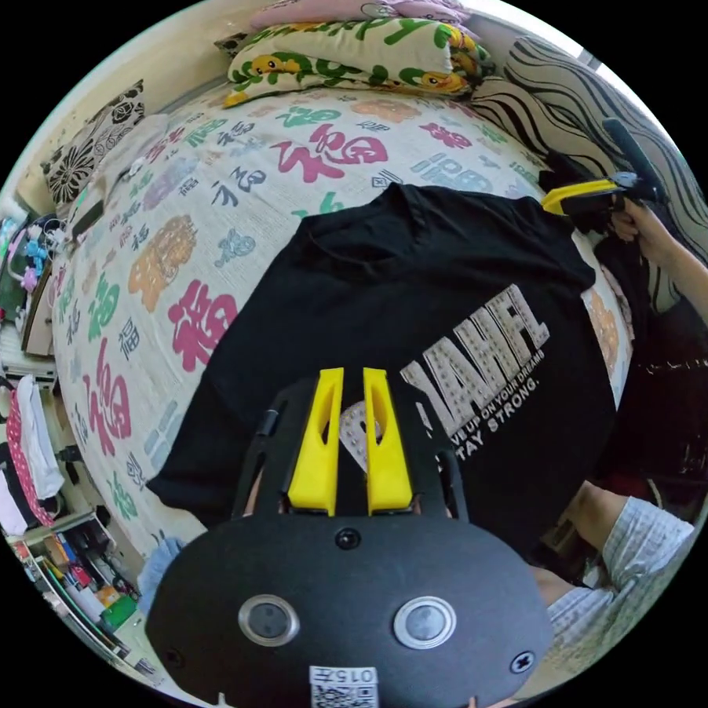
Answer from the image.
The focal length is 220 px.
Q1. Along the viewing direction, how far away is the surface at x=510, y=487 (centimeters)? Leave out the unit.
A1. 24.9

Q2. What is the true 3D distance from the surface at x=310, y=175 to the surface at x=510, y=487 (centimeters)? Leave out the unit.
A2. 61.4

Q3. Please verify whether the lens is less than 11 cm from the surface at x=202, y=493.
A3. no

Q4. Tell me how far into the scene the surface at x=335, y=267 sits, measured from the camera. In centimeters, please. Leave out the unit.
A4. 27.5

